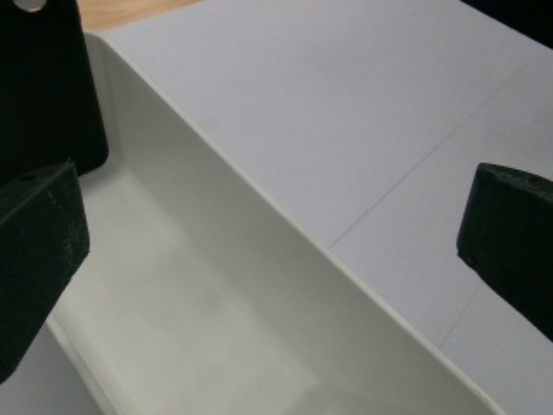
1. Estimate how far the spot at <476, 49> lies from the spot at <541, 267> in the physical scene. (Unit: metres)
0.514 metres
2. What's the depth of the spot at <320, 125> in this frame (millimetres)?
342 millimetres
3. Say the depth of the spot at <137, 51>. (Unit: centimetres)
34.8 centimetres
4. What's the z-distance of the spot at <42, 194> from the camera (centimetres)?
6.9 centimetres
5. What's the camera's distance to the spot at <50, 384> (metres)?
0.178 metres
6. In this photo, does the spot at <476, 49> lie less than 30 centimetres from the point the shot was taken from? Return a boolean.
false
